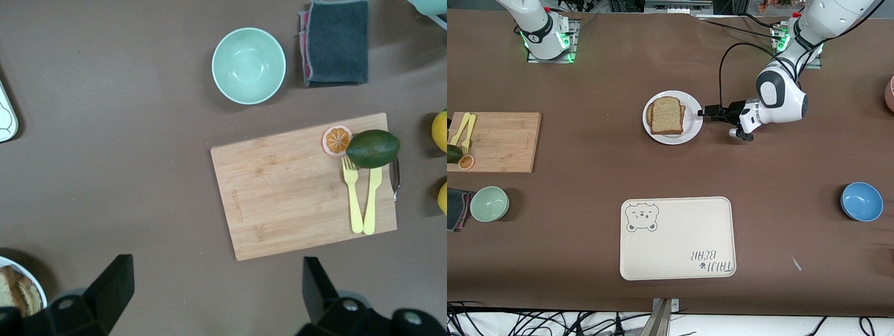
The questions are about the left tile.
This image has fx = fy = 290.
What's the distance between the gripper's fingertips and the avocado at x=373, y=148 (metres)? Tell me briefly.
The Euclidean distance from the gripper fingertips to the avocado at x=373, y=148 is 0.399m.

